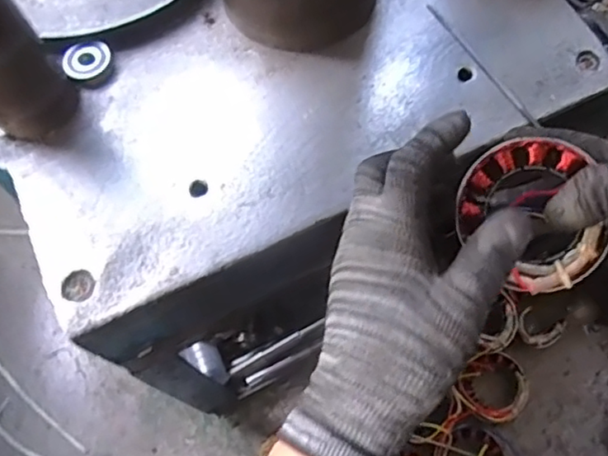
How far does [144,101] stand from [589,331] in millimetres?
654

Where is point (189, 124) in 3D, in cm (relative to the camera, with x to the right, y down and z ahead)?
(-8.6, -7.9, 47.4)

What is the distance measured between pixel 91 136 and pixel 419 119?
24.9 cm

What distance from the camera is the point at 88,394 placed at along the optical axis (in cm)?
84.6

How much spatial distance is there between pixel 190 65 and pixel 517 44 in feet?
0.88

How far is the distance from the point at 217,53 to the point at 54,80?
0.12 metres

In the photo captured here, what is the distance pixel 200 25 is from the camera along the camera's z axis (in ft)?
1.67

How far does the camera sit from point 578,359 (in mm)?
788

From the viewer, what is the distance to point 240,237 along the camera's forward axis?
43.3 cm

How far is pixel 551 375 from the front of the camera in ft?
2.61

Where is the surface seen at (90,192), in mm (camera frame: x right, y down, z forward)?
(-152, -26, 458)

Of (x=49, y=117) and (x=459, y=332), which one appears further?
(x=49, y=117)

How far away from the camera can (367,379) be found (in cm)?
29.3

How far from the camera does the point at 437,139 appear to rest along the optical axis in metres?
0.31

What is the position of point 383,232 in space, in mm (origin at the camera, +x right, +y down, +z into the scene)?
(40, 2, 301)

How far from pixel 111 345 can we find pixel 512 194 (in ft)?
1.00

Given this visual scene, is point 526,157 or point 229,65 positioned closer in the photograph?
point 526,157

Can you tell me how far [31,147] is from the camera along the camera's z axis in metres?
0.48

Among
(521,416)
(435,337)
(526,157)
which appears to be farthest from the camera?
(521,416)

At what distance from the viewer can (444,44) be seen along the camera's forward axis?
0.48 m

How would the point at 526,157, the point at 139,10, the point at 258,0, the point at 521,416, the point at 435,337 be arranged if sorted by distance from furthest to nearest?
the point at 521,416
the point at 139,10
the point at 258,0
the point at 526,157
the point at 435,337

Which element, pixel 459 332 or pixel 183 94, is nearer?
pixel 459 332

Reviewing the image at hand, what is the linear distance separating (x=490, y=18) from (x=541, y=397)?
1.757 feet
